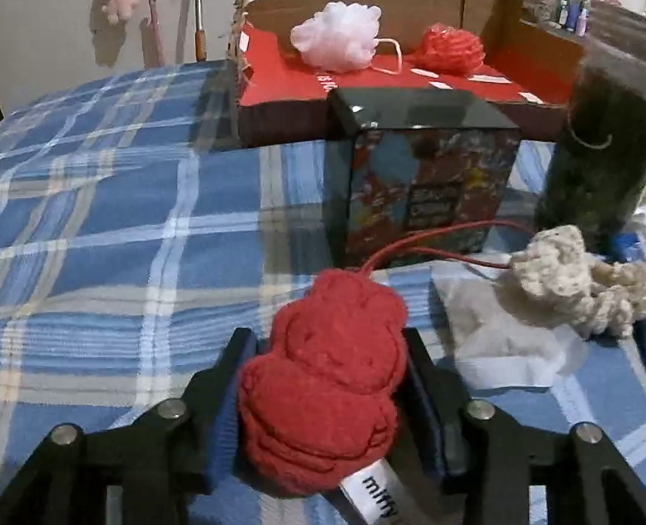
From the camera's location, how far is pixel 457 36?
1.157ft

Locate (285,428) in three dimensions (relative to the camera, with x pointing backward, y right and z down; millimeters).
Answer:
(-84, -9, 40)

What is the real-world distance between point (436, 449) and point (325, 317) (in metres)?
0.047

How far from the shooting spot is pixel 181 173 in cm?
20.1

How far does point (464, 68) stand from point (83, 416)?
0.456 meters

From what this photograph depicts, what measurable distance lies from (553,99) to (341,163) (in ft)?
1.180

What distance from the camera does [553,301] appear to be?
0.118 metres

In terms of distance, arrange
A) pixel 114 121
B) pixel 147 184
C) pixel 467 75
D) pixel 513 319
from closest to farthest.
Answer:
pixel 513 319, pixel 147 184, pixel 114 121, pixel 467 75

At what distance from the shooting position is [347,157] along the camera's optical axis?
0.122 metres

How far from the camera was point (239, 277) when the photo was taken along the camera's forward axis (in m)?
0.152

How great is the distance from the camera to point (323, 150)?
21.2cm

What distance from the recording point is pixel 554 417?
0.107 metres

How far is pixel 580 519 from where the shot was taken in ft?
0.150

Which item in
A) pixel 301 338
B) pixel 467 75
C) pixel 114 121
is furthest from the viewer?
pixel 467 75

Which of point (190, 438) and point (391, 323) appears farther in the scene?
point (391, 323)

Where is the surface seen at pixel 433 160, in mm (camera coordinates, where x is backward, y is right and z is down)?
(-124, 38, -35)

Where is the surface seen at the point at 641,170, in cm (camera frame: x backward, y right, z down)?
(-12.9, 15.1, -4.1)

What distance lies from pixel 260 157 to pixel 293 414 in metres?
0.156

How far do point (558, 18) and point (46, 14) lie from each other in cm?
195.3

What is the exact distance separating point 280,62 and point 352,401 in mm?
345

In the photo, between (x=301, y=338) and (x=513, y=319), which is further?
(x=513, y=319)

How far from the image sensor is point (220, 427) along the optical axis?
0.080 meters

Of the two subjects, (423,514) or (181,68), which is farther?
(181,68)
